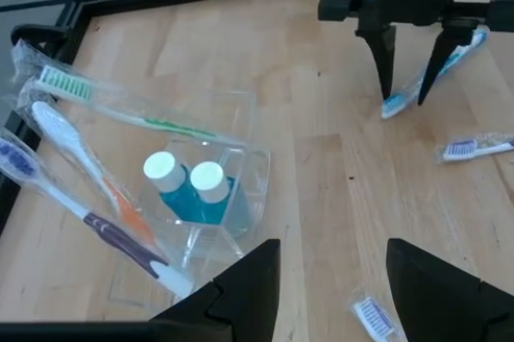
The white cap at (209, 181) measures 2.0 cm across.
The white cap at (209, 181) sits 22.1 cm from the camera.
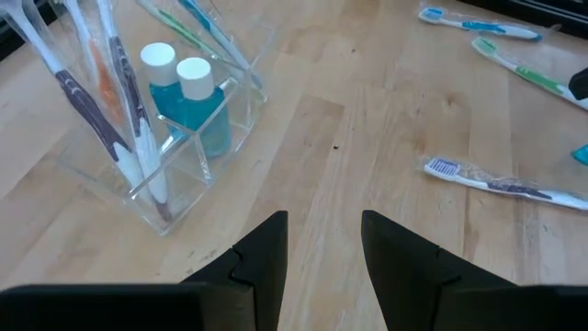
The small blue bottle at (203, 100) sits 20.6 cm from the camera.
